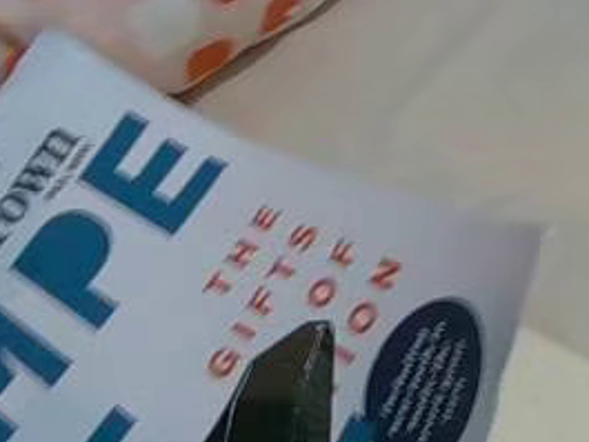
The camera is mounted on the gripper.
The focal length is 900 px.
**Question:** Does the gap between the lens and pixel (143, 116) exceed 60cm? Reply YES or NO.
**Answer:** NO

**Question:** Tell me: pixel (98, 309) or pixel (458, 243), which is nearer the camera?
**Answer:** Pixel (458, 243)

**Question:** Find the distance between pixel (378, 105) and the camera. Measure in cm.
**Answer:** 32.1cm

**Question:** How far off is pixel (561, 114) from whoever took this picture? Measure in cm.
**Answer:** 29.8cm

